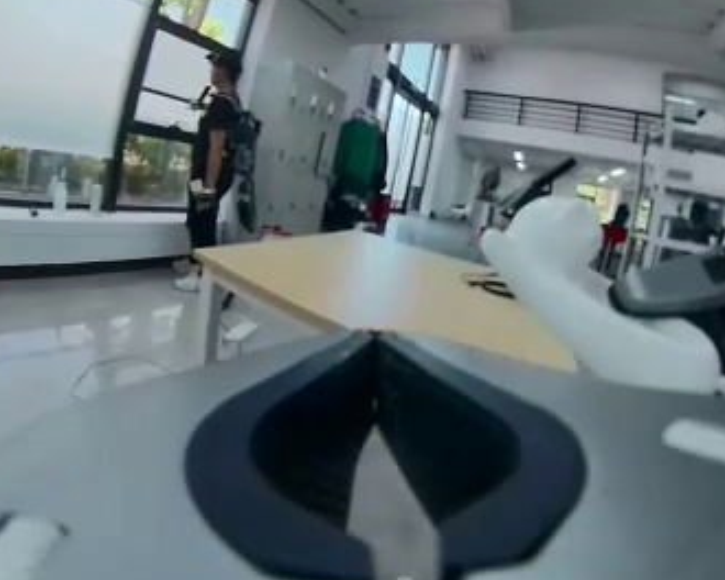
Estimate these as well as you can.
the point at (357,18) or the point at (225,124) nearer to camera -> point at (225,124)
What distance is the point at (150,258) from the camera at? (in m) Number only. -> 2.30
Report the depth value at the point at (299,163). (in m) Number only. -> 2.63
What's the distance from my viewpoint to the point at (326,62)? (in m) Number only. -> 2.88
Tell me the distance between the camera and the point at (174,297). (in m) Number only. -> 2.12
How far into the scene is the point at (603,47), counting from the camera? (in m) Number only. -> 1.90
